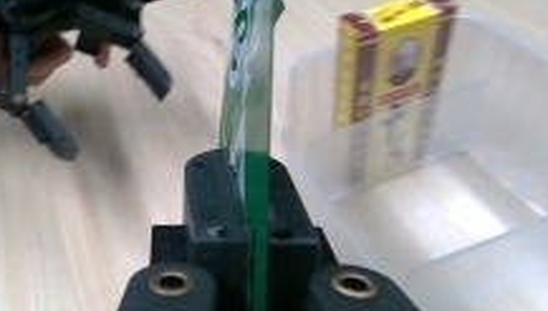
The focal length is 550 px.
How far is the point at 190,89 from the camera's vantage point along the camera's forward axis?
48.3cm

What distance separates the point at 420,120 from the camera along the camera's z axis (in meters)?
0.37

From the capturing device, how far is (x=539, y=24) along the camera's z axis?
53.0 cm

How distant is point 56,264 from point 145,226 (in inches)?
2.55

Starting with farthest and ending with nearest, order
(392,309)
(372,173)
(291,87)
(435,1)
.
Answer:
1. (372,173)
2. (291,87)
3. (435,1)
4. (392,309)

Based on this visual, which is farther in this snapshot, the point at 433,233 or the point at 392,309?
the point at 433,233

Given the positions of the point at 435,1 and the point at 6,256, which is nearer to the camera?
the point at 435,1

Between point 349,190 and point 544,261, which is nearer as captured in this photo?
point 544,261

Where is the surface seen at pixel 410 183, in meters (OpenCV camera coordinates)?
(0.090, 0.019, 0.396)

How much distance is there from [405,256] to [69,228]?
223mm

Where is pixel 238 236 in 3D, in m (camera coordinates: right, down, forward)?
(-0.005, 0.011, 0.078)

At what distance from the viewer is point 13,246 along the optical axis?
360mm

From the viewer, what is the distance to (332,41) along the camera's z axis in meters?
0.53

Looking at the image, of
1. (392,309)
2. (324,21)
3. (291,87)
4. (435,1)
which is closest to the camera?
(392,309)

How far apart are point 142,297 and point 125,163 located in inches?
14.43

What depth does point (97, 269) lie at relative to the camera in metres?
0.35

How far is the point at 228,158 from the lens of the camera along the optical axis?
10.7cm

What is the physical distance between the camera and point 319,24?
0.55 m

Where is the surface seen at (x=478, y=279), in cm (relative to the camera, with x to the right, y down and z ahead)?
(10.3, 6.4, 30.5)

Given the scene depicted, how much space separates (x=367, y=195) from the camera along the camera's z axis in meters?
0.39

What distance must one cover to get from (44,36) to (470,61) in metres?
0.28

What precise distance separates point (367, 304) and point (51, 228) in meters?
0.35

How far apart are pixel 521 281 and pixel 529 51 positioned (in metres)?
0.13
